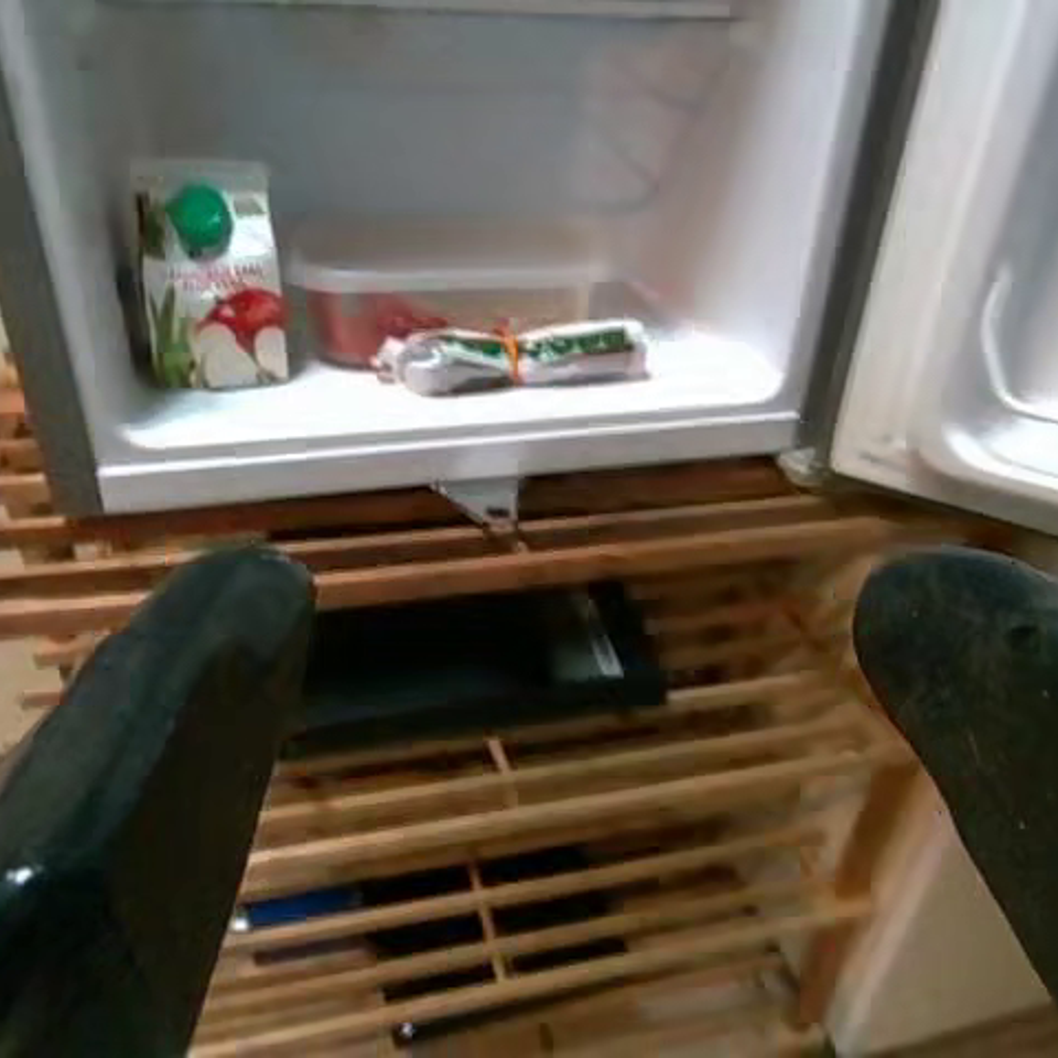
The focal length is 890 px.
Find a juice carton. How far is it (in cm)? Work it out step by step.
Location: (203, 270)
Edges: (200, 161), (220, 389)
Size in pixels = sqrt((220 - 200)**2 + (389 - 161)**2) = 229 px
Physical size ~ 11.4 cm
Depth = focal length * physical size / size in pixels = 890 * 11.4 / 229 = 44.3 cm
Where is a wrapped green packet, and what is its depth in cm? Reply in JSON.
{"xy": [514, 355], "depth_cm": 48.4}
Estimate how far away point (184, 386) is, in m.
0.464
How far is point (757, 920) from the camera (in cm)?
73.8
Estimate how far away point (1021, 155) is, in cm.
32.9
